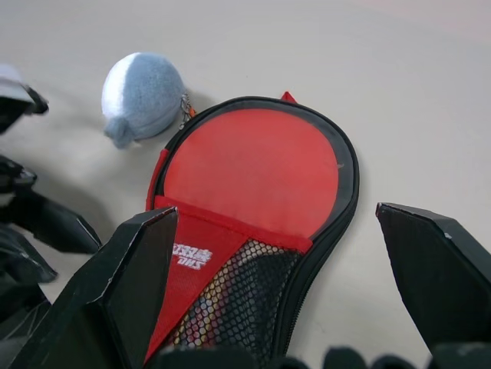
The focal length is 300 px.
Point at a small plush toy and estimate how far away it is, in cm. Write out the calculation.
Pixel: (143, 91)
Endpoints: (102, 110), (181, 79)
Span in pixels = √((181 − 102)² + (110 − 79)²) = 85 px
True span ≈ 7.5 cm
Depth = focal length × true span ÷ span in pixels = 300 × 7.5 ÷ 85 = 26.5 cm
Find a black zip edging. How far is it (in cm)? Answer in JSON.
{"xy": [301, 280], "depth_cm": 19.7}
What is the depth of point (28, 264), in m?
0.148
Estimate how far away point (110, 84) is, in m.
0.251
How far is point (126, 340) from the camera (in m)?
0.062
